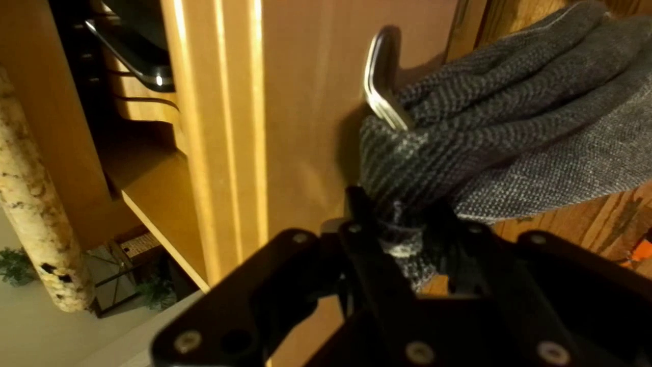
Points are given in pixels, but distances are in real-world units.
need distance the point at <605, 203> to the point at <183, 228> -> 925 millimeters.
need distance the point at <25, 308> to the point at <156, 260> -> 1029 millimeters.
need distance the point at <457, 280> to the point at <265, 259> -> 66 millimeters.
